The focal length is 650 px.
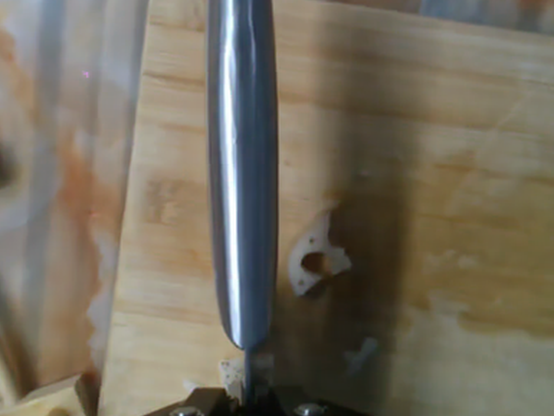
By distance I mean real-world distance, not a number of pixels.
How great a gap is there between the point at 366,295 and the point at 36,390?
157 mm

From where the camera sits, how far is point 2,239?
0.956ft

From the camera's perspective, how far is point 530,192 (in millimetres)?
268

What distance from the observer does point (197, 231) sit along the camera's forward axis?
272mm

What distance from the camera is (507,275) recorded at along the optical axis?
10.79 inches

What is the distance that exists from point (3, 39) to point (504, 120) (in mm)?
212

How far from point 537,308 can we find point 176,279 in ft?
0.501

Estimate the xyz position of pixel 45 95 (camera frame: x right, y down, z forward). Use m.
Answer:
(-0.101, -0.049, 0.281)

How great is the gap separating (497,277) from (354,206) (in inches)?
2.62

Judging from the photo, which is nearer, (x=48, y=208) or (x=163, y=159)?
(x=163, y=159)

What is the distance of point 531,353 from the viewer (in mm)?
280

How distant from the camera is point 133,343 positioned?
28.1cm

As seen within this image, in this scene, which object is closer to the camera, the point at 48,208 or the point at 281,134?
the point at 281,134

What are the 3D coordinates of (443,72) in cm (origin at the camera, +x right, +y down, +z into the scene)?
(6.7, -5.4, 26.1)

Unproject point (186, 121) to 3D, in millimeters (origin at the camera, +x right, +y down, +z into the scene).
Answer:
(-37, -35, 265)

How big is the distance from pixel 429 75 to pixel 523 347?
12.2 centimetres

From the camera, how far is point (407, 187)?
0.269 m

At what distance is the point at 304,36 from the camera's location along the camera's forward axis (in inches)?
10.22

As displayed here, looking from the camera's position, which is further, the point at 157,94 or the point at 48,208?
the point at 48,208

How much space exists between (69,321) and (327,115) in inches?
5.91

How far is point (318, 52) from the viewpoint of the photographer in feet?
0.854
